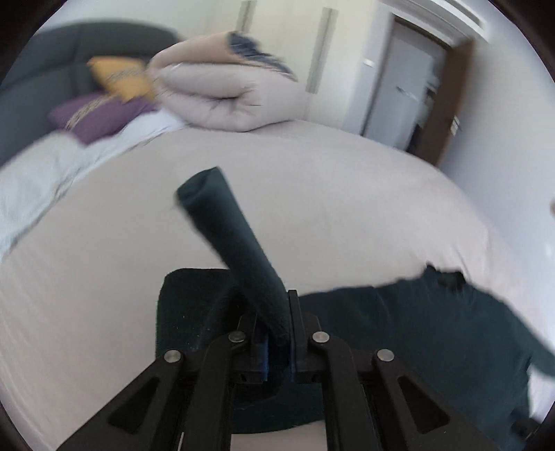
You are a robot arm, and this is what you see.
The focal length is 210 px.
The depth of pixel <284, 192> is 40.6 cm.
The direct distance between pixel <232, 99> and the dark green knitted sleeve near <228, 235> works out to 84.2 cm.
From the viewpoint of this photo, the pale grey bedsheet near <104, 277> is 19.8 cm away.
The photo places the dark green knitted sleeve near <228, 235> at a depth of 6.3 cm.
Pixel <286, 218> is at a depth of 34.1 cm.
